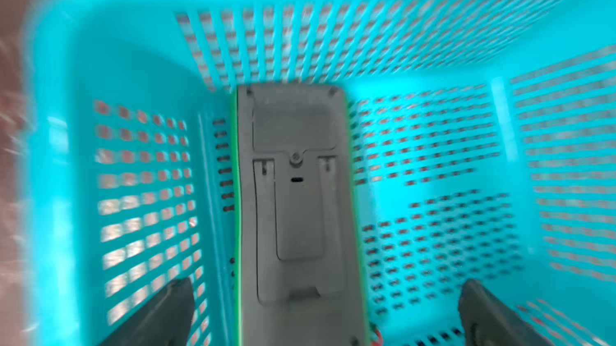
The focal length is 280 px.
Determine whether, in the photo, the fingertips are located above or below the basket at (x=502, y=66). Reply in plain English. In the photo, the fingertips are below the basket at (x=502, y=66).
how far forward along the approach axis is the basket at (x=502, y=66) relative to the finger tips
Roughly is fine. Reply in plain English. About 8 inches, forward only.
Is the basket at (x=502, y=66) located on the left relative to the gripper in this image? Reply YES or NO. NO
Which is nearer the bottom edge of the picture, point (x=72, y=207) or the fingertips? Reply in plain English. The fingertips are closer to the bottom edge than point (x=72, y=207).
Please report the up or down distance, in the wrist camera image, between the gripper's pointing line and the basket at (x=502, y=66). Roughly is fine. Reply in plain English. The basket at (x=502, y=66) is 1 inch up.
